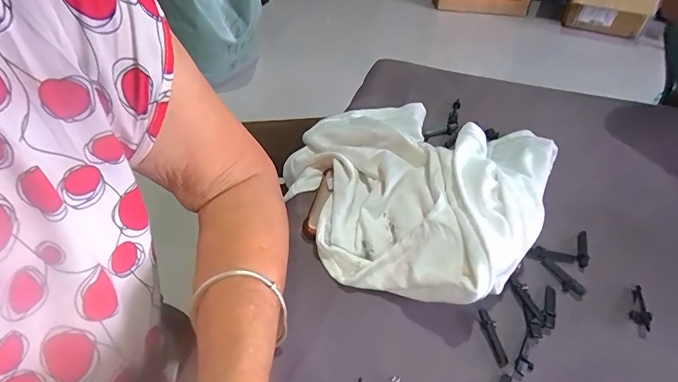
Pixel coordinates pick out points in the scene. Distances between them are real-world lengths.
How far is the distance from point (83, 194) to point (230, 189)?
0.09 metres

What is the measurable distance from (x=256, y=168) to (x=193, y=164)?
48 mm

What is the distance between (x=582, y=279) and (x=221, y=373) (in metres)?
0.25

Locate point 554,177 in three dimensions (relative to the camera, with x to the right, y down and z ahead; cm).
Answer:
(21.9, -1.4, 41.8)

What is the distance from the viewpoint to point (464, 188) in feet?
0.96

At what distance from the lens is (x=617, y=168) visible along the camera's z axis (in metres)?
0.39

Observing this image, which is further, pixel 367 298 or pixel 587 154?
pixel 587 154

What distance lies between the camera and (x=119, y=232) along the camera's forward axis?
0.25 m

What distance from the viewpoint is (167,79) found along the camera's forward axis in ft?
0.75

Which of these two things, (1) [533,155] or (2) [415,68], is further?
(2) [415,68]

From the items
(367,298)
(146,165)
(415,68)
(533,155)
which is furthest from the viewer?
(415,68)

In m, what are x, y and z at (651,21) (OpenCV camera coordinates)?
(1.052, -0.572, 1.389)

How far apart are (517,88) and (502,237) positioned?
0.28m

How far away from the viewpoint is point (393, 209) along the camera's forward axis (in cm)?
31.4

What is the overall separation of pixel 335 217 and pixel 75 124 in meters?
0.18

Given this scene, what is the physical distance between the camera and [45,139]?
7.76 inches

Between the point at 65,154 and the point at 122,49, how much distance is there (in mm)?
60

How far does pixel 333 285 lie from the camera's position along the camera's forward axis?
11.82 inches

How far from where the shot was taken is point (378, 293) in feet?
0.96

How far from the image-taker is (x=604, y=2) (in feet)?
4.65

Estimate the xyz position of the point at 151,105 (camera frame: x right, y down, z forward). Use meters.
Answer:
(-0.104, -0.048, 0.229)

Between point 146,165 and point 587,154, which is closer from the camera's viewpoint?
point 146,165

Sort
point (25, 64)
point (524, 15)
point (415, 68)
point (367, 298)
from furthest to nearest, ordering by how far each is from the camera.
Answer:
1. point (524, 15)
2. point (415, 68)
3. point (367, 298)
4. point (25, 64)
